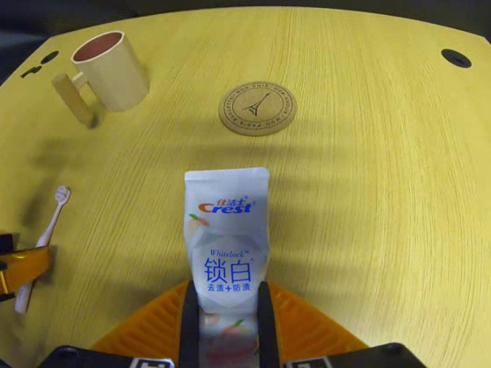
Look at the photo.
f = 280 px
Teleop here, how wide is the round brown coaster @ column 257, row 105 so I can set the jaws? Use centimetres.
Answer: 8.9 centimetres
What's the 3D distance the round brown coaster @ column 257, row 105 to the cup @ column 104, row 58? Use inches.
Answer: 7.6 inches
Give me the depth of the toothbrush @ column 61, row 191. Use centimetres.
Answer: 28.7 centimetres
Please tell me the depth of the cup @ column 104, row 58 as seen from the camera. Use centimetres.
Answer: 29.4 centimetres
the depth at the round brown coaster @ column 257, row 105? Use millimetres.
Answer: 321 millimetres
